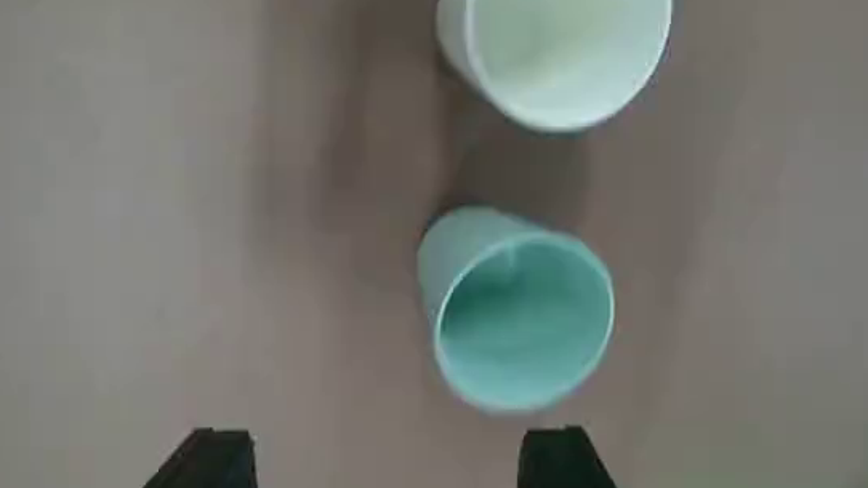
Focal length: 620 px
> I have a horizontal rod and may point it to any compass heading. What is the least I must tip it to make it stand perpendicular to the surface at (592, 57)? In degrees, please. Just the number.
4
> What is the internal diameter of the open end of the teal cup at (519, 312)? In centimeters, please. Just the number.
7
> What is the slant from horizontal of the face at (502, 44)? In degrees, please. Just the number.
4
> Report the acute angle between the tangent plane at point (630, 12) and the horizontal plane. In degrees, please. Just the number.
83
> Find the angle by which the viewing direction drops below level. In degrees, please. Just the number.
67
